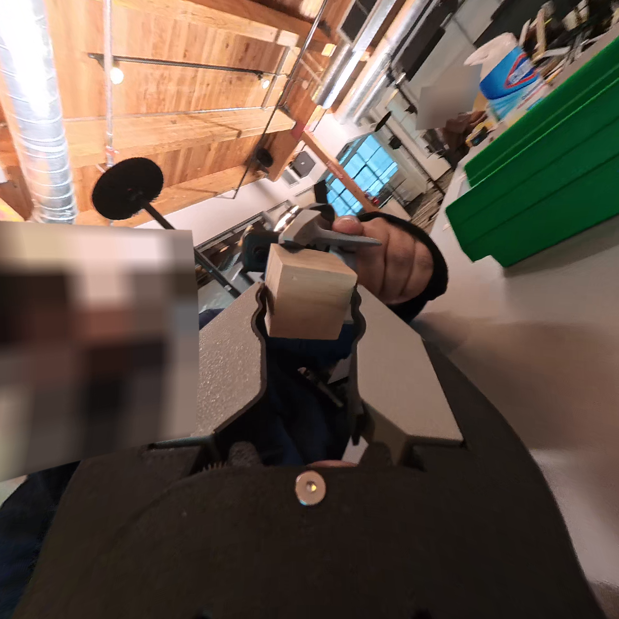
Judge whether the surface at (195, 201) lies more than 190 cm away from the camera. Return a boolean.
True
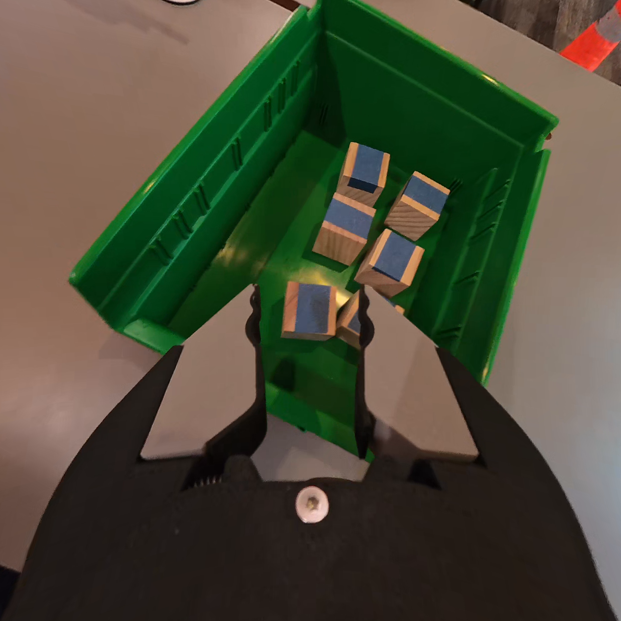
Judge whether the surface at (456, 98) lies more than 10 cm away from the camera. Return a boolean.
True
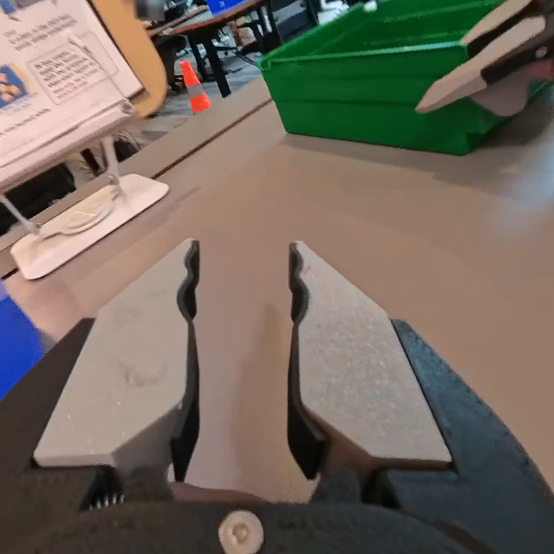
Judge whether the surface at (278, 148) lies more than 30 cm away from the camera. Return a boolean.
True
